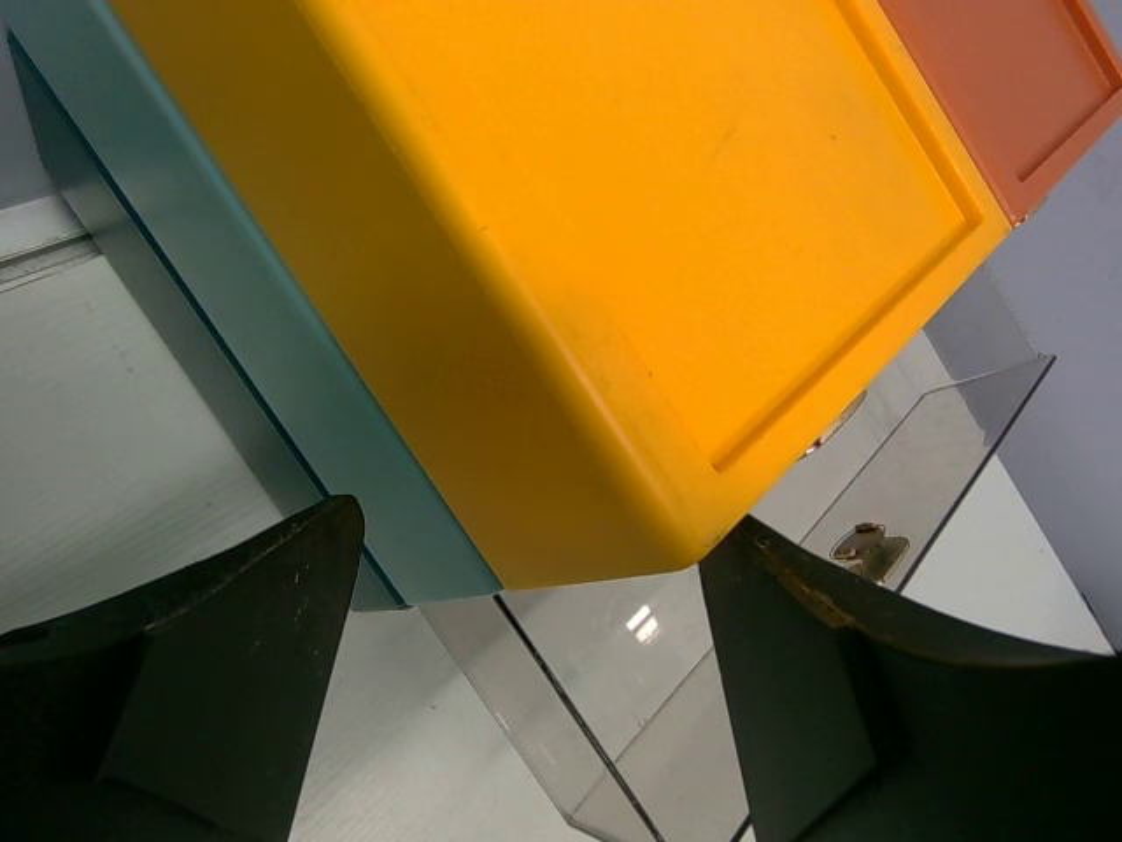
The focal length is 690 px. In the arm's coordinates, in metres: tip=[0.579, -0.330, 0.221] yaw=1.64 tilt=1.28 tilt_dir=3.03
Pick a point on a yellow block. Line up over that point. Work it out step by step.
Yellow block: at (614, 244)
Where the gripper would land: (527, 510)
Gap right in the image ≈ -0.007 m, after correcting for the viewing angle (in raw pixels, the point is right of the landing spot)
Gap up in the image ≈ 0.041 m
Image right, in the arm's axes = (cos(yaw), sin(yaw)) = (cos(1.64), sin(1.64)) = (-0.069, 0.998)
Image up, in the arm's axes = (-sin(yaw), cos(yaw)) = (-0.998, -0.069)
Move = gap right * image right + gap up * image up = -0.007 * (-0.069, 0.998) + 0.041 * (-0.998, -0.069) = (-0.040, -0.010) m
Goal = tip + move = (0.579, -0.330) + (-0.040, -0.010) = (0.539, -0.340) m
Distance to move = sqrt((-0.040)^2 + (-0.010)^2) = 0.041 m
Lined up to begin with (within 0.02 m)? 0.041 >= 0.02, so no
